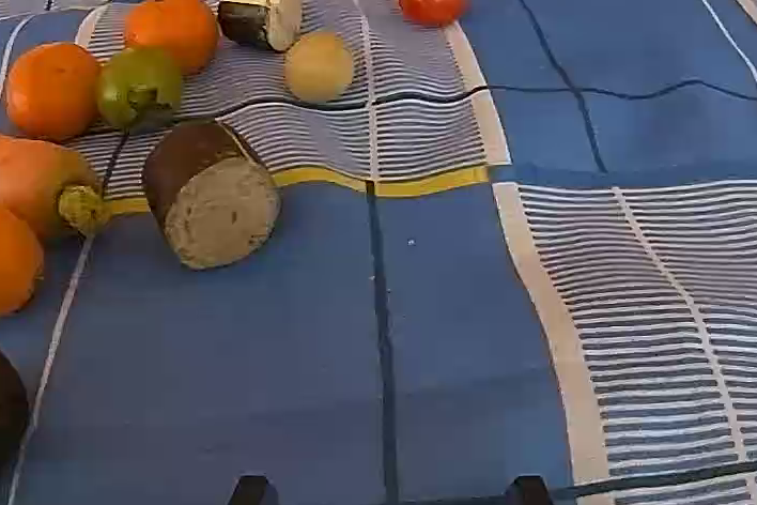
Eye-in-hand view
Q: Which is horizontally closer to the image's left edge, the pale round fruit @ 317,64 or the green fruit @ 138,79?
A: the green fruit
Q: Reading the objects left to right like words in a sentence, does the pale round fruit @ 317,64 come before or after the carrot?
A: after
Q: Reading the photo row by row from the top, which of the green fruit @ 138,79 or the carrot would you reach first?
A: the green fruit
Q: Facing the same way as the lens, would the carrot be off to your right or left?
A: left
Q: If this photo were mirrored left to right, would the green fruit @ 138,79 end up on the left half?
A: no
